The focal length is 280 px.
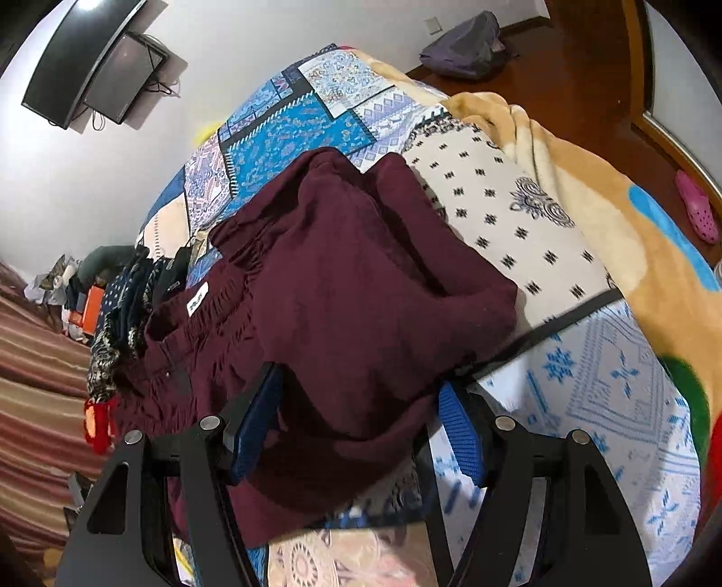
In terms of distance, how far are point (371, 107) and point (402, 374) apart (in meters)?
0.400

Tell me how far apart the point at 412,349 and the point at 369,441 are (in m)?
0.041

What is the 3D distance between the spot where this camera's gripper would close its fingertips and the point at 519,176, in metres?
0.151

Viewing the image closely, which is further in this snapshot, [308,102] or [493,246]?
[308,102]

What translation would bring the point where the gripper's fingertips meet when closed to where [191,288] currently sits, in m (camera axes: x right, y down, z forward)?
(-0.202, -0.050, 0.177)

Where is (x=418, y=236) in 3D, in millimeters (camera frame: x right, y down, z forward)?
(31, -30, 125)

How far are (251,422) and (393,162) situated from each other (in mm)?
158

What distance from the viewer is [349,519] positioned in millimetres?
97

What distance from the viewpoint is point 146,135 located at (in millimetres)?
897

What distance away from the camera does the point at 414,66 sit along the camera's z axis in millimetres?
1039

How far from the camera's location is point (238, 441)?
6.7 centimetres

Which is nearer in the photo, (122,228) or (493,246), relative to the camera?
(493,246)

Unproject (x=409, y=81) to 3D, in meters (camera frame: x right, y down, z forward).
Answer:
(0.096, -0.364, 0.351)

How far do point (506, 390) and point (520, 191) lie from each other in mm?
111

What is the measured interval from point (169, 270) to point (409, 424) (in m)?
0.440

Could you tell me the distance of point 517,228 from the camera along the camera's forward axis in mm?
119

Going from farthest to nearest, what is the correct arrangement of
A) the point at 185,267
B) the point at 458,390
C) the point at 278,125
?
1. the point at 278,125
2. the point at 185,267
3. the point at 458,390

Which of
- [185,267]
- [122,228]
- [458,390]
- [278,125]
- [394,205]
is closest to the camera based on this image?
[458,390]

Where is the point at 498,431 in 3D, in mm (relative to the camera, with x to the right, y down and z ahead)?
(43, 38, 66)

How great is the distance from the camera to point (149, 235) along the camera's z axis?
0.551 meters

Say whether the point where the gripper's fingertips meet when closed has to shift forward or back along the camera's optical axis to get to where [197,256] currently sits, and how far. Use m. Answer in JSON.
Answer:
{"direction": "forward", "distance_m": 0.227}

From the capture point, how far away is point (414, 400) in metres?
0.103

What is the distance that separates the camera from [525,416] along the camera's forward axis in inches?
3.11

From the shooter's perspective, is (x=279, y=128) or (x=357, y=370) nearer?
(x=357, y=370)

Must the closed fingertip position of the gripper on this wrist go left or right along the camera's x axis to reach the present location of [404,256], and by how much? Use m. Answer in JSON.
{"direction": "right", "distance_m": 0.021}

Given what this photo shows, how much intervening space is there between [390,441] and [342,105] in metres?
0.475

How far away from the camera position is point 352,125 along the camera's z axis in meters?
0.349
